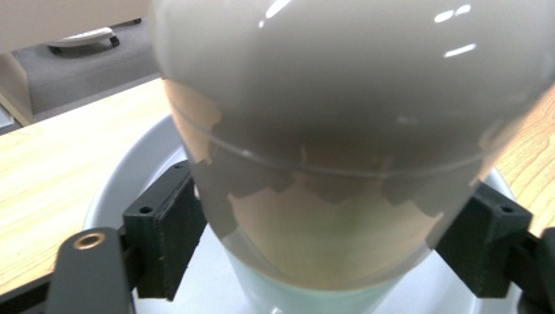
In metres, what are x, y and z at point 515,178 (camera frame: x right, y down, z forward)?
(0.191, 0.018, 0.224)

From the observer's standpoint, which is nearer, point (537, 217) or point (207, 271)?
point (207, 271)

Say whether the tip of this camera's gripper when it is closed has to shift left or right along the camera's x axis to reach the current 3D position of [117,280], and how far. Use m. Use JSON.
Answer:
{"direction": "left", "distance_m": 0.039}

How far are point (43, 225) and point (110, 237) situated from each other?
20.8 cm

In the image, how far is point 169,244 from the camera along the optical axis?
0.07 meters

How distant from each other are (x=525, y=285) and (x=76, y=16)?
1473 mm

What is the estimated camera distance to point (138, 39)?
173.7cm

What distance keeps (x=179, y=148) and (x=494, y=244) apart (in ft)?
0.71

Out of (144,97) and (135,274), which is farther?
(144,97)

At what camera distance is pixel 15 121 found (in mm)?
1154

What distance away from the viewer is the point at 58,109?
1293 millimetres

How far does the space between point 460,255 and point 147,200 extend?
0.09 metres

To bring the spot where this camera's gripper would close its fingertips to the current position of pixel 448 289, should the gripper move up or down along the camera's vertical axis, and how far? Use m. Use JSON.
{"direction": "down", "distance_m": 0.068}

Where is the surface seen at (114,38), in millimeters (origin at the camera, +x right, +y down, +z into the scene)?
(-963, -702, 1673)

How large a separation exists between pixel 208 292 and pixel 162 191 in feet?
0.36

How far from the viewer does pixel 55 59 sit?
1597 millimetres

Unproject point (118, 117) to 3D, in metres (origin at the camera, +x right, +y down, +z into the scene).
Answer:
(-0.167, -0.042, 0.298)

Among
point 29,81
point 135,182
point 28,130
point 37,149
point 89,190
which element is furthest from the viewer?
point 29,81

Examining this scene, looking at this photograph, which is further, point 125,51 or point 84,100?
point 125,51

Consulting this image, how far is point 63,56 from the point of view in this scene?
1617 millimetres

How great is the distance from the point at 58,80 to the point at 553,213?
73.84 inches

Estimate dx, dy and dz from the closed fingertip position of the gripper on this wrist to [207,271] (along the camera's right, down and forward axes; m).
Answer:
(-0.052, 0.063, 0.059)

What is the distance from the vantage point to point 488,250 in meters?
0.07

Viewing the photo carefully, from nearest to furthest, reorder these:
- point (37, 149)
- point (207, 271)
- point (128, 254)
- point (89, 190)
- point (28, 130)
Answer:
point (128, 254) → point (207, 271) → point (89, 190) → point (37, 149) → point (28, 130)

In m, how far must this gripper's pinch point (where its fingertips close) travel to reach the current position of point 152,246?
0.06

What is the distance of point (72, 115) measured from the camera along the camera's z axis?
0.30m

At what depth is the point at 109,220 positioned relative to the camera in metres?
0.17
